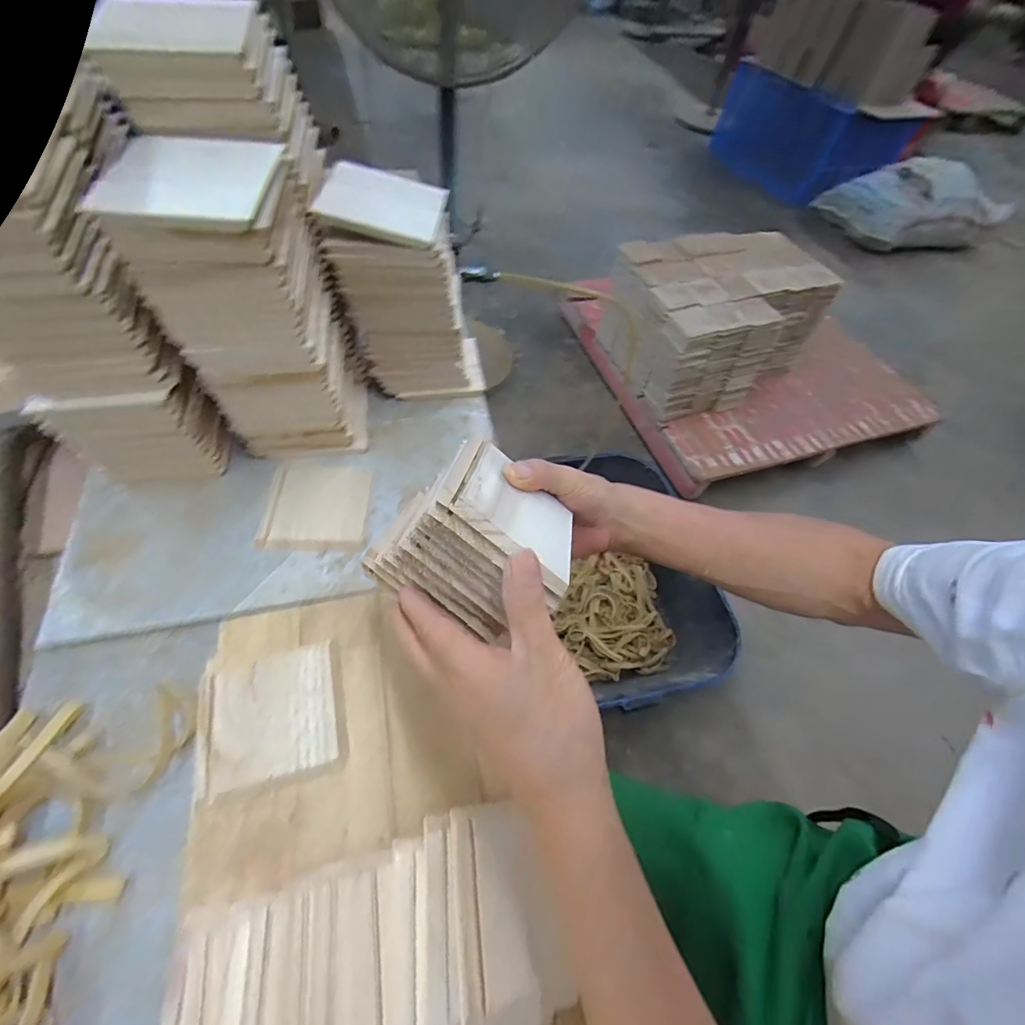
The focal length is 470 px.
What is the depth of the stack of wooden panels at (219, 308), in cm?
40.7
